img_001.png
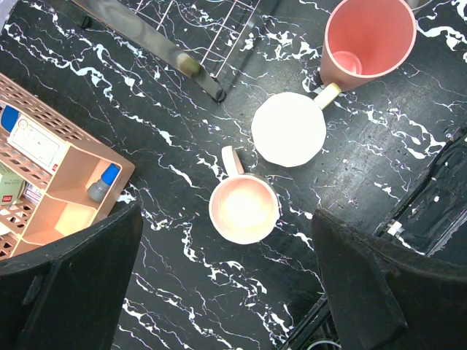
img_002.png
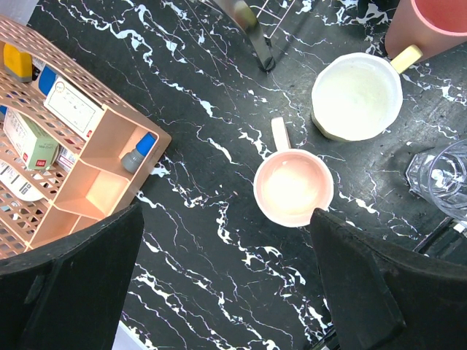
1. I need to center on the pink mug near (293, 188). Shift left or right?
Right.
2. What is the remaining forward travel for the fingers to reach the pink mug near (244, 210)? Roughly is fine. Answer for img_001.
17 cm.
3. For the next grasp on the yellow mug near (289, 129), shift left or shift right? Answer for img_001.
Right.
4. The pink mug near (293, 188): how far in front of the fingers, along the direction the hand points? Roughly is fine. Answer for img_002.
17 cm.
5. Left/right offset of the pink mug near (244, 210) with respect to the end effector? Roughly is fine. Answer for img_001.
Right 3 cm.
